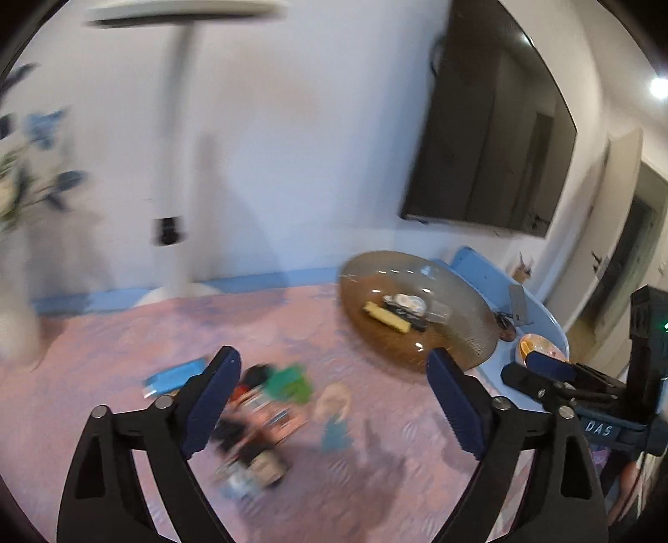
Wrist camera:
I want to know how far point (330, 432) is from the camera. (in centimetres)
That's 24.0 centimetres.
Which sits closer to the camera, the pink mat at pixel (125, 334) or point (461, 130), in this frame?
The pink mat at pixel (125, 334), it seems.
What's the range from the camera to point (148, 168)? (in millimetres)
267 millimetres, roughly.
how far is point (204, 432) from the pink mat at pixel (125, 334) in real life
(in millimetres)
My estimate is 287 millimetres.
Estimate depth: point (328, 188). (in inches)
About 16.7 inches.
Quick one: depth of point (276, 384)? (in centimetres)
It's 24.3 centimetres away.
